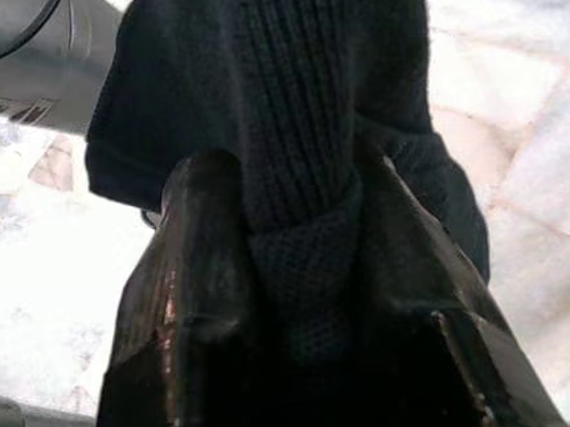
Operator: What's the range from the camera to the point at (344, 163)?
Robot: Approximately 64 millimetres.
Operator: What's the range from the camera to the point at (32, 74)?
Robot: Approximately 276 millimetres.
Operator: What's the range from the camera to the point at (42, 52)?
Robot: Approximately 271 millimetres.
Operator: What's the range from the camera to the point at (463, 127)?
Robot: Approximately 852 millimetres.
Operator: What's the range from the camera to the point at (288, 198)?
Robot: Approximately 62 millimetres.
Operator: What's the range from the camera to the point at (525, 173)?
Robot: Approximately 812 millimetres.
